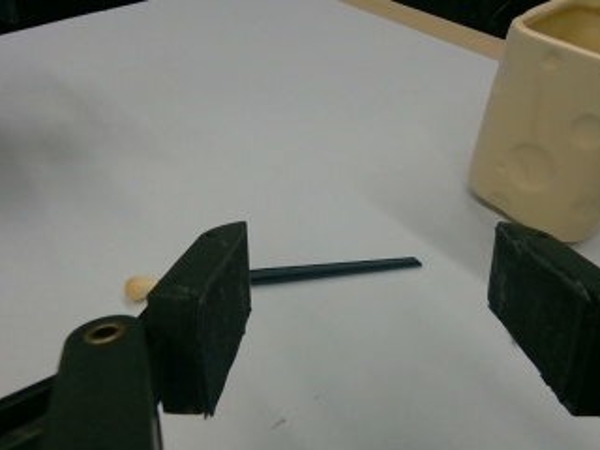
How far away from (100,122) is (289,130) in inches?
6.25

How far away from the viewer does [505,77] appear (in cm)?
20.0

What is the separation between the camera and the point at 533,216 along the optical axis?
0.733 feet

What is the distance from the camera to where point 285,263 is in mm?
235

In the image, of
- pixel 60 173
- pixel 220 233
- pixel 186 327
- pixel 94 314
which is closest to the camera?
pixel 186 327

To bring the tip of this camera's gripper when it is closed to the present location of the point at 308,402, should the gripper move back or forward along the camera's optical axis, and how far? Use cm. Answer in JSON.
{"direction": "forward", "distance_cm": 6.8}

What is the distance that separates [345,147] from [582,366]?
258 mm

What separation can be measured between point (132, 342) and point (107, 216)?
23.1cm

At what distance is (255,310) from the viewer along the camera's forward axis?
21.5 centimetres

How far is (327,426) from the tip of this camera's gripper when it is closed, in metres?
0.100

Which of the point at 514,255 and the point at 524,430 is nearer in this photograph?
the point at 514,255

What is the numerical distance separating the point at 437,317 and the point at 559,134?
0.109m

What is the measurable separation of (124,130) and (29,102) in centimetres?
10.9

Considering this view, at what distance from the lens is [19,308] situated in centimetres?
22.7

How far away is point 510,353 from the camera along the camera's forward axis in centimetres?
18.6

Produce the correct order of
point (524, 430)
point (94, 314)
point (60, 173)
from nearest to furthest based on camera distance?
point (524, 430) < point (94, 314) < point (60, 173)

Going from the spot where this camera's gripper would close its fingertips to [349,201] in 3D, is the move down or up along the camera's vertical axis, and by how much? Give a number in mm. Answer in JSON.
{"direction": "up", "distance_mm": 22}

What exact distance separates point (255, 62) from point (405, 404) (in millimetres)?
354

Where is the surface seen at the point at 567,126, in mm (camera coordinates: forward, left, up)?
(183, -127, 47)

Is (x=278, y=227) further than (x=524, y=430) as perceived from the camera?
Yes

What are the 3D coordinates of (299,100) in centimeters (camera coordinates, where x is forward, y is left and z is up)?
(36.2, 0.0, 11.0)

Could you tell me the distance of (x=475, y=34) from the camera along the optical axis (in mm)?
496

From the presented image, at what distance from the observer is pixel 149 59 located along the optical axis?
0.430 metres

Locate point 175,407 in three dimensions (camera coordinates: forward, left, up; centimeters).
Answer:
(7.3, 2.2, -3.2)

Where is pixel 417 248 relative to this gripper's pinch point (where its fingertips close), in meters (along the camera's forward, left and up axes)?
(0.124, -0.051, -0.007)

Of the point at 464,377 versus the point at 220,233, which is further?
the point at 464,377

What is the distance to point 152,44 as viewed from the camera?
17.92 inches
